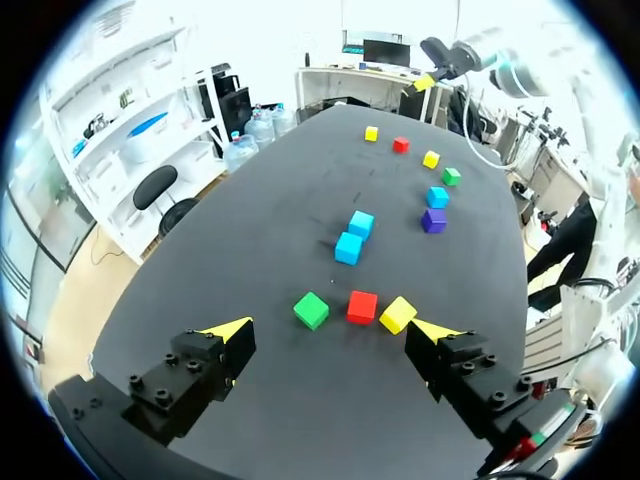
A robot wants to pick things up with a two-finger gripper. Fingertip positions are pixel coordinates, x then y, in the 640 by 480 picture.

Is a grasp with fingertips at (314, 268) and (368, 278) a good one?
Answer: No

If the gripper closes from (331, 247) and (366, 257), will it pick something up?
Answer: Yes

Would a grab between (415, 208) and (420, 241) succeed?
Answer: No

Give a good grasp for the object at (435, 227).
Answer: [[412, 217], [449, 225]]

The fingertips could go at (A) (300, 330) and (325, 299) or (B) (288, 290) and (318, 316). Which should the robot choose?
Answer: A

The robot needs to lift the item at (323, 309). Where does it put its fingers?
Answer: [[296, 334], [327, 294]]

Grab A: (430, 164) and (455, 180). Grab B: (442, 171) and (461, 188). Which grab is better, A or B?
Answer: B

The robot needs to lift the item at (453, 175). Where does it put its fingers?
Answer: [[436, 171], [461, 189]]

